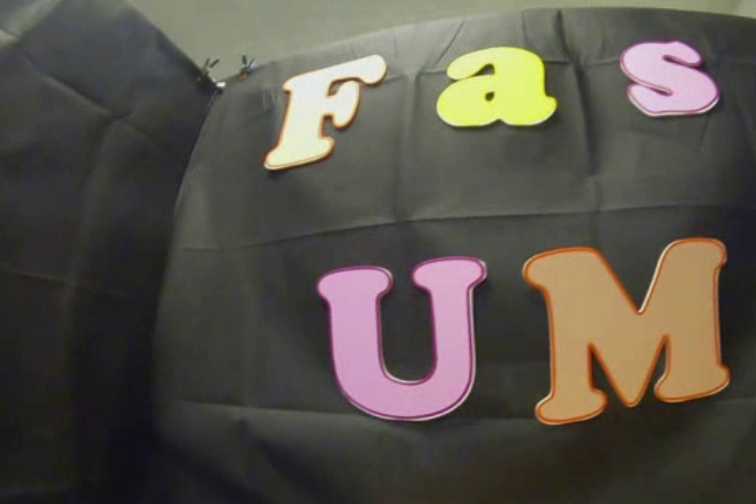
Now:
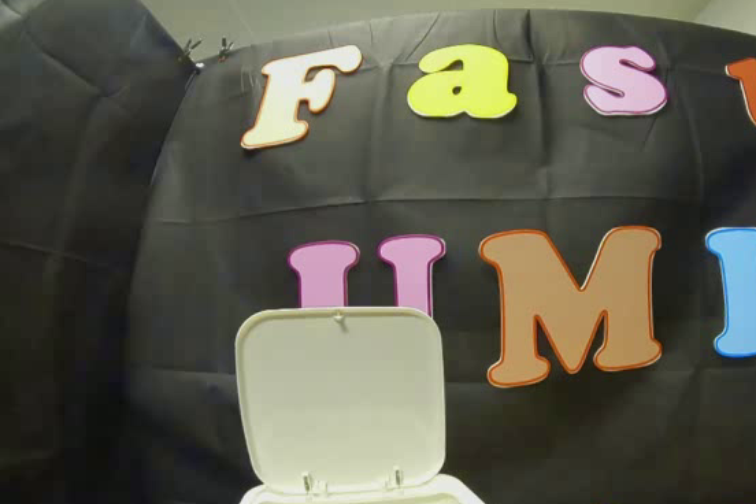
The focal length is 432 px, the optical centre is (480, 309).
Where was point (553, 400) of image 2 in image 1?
[610, 436]
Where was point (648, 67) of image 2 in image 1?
[694, 63]
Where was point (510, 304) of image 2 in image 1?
[559, 331]
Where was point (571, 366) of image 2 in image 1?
[630, 398]
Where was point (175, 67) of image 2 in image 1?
[194, 87]
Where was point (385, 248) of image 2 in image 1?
[420, 273]
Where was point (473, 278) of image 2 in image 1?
[517, 304]
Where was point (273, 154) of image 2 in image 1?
[298, 173]
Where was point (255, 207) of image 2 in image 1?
[282, 231]
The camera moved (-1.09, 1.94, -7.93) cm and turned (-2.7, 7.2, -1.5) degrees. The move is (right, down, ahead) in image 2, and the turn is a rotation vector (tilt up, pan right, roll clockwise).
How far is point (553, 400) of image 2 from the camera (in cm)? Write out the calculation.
Match in image 1: (610, 436)
Lens distortion: too large to triangulate
Depth ≈ 74.0 cm
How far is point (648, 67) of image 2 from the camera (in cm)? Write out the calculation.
Match in image 1: (694, 63)
Lens distortion: too large to triangulate
Depth ≈ 74.4 cm
